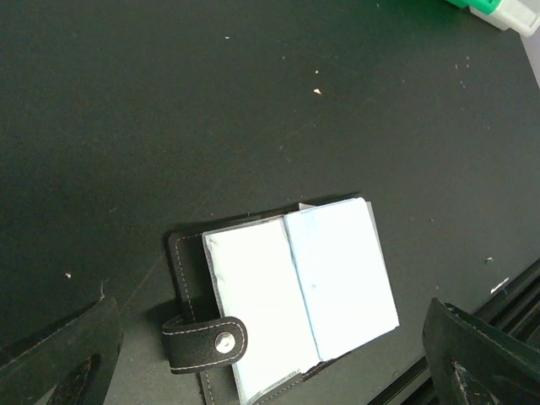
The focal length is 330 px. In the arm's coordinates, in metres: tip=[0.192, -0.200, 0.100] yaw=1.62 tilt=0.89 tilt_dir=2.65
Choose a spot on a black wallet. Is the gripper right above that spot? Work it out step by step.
Black wallet: pixel (190, 278)
Going straight down, the gripper lands at: (180, 310)
Error right in the image ≈ 0.004 m
Error up in the image ≈ 0.016 m
Image right, in the arm's axes = (cos(yaw), sin(yaw)) = (cos(1.62), sin(1.62)) = (-0.049, 0.999)
Image up, in the arm's axes = (-sin(yaw), cos(yaw)) = (-0.999, -0.049)
Move = error right × image right + error up × image up = 0.004 × (-0.049, 0.999) + 0.016 × (-0.999, -0.049) = (-0.016, 0.003) m
New position = tip + move = (0.192, -0.200) + (-0.016, 0.003) = (0.176, -0.197) m
Distance to move = √((-0.016)² + 0.003²) = 0.016 m
Lined up (within 0.02 m)? 0.016 < 0.02, so yes
